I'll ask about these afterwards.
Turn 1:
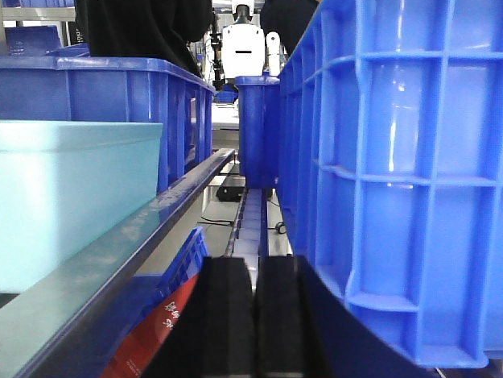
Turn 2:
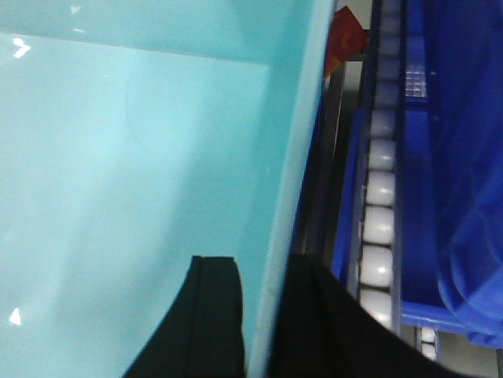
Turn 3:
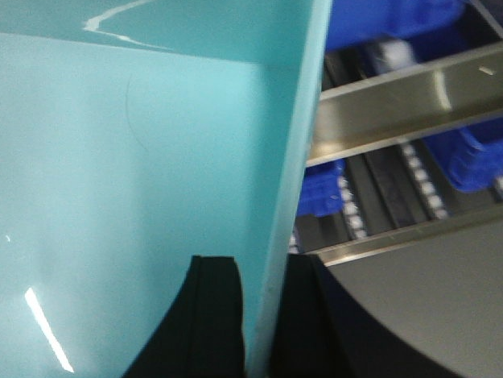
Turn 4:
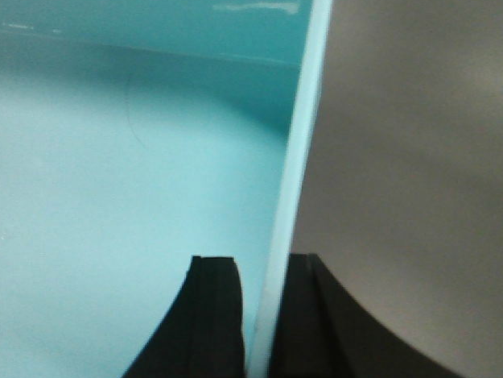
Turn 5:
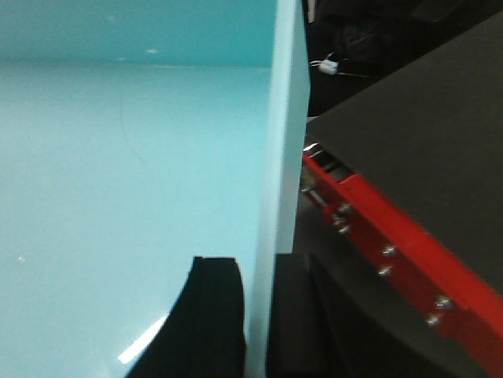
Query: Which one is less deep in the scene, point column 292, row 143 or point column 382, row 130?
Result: point column 292, row 143
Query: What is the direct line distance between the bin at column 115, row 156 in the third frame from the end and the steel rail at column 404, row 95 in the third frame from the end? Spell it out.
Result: eleven inches
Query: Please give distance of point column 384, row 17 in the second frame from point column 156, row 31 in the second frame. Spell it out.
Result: fifteen inches
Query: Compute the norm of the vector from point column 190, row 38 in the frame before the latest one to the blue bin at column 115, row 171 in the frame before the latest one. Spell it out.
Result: three inches
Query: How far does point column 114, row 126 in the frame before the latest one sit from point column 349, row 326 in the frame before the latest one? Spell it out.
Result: six inches
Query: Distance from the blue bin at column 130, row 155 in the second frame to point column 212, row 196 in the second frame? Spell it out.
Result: two inches
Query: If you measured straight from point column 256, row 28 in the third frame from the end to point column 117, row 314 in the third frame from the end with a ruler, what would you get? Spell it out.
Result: six inches
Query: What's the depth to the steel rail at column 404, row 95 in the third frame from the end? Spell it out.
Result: fifteen inches
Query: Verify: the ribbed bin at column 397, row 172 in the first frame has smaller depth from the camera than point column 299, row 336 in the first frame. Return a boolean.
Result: false
